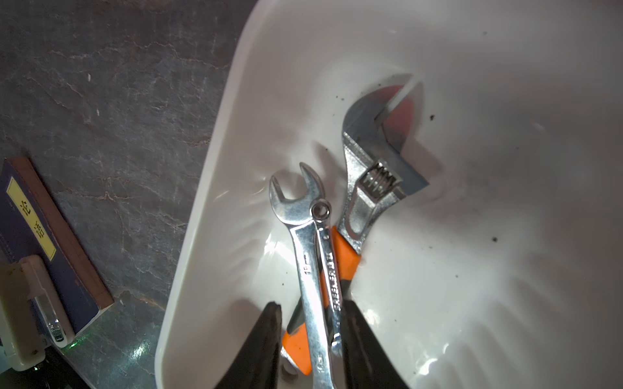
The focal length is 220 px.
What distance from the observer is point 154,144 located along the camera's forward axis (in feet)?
0.626

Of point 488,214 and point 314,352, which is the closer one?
point 488,214

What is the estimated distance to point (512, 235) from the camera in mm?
115

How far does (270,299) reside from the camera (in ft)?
0.567

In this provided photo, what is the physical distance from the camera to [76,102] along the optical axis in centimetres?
21.4

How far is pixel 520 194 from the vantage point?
112 millimetres

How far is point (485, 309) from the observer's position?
0.118 meters

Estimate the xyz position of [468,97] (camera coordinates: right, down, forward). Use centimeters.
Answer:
(8.1, -4.5, 11.0)

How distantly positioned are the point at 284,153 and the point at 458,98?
3.87 inches

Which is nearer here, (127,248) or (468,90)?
(468,90)

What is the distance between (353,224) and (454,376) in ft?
0.306

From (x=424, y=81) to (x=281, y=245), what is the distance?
0.131 meters

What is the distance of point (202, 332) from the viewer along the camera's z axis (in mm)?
148

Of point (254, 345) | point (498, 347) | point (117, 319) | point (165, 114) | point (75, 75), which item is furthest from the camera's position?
point (117, 319)

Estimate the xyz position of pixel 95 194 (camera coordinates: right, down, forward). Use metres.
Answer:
(-0.220, 0.003, 0.225)

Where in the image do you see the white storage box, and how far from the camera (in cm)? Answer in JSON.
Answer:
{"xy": [240, 175], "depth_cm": 11.4}

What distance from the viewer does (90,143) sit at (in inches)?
8.53

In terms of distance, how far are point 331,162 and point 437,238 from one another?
0.076 m
